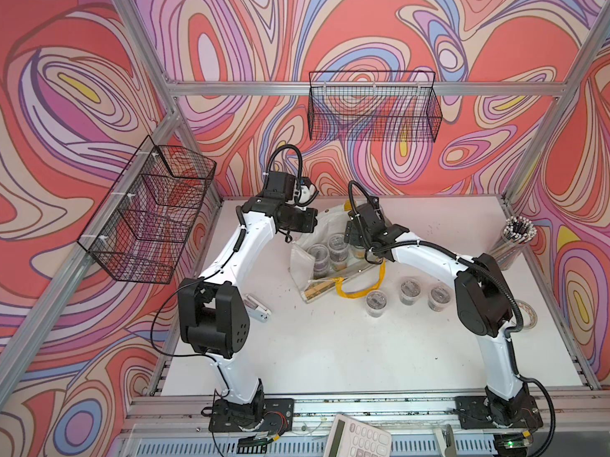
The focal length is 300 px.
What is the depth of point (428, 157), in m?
1.132
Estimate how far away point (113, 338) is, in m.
0.719
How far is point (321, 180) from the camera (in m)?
1.195
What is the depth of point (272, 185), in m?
0.690
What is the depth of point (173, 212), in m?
0.942
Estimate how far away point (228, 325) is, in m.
0.472
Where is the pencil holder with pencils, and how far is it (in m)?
(517, 230), 0.922 m
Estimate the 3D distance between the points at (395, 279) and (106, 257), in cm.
75.5
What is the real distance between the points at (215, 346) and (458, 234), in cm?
89.4
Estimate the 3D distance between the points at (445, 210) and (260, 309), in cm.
78.3
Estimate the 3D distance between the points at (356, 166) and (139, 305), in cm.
80.8
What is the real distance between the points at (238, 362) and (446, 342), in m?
0.572
